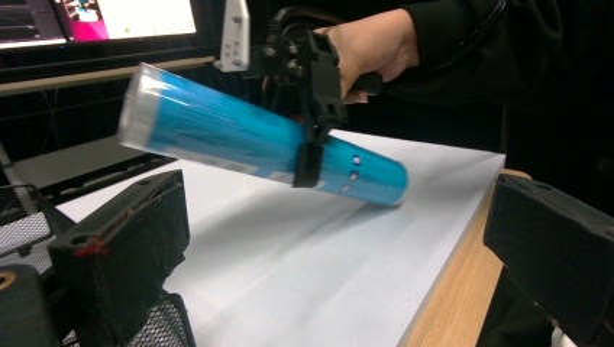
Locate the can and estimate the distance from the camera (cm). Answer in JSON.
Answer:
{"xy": [217, 133], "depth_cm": 23.8}

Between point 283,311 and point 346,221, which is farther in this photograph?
point 346,221

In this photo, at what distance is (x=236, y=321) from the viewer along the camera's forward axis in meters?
0.258

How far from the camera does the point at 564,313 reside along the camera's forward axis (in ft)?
0.235

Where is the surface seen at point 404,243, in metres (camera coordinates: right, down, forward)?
(0.104, 0.074, 0.334)

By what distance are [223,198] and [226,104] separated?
236 millimetres

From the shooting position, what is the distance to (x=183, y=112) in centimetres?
22.2

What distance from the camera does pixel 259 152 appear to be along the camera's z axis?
0.259m

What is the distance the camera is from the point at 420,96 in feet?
1.178

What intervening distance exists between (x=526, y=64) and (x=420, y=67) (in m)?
0.114

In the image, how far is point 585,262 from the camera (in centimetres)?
6.6

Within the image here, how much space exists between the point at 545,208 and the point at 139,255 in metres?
0.095

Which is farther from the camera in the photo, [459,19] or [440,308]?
[459,19]

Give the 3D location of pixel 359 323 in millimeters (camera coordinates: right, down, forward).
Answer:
(42, 119, 249)

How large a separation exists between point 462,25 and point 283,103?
0.658 ft

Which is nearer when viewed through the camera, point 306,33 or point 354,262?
point 306,33

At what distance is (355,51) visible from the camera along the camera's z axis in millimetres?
293

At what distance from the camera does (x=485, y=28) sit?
0.318m
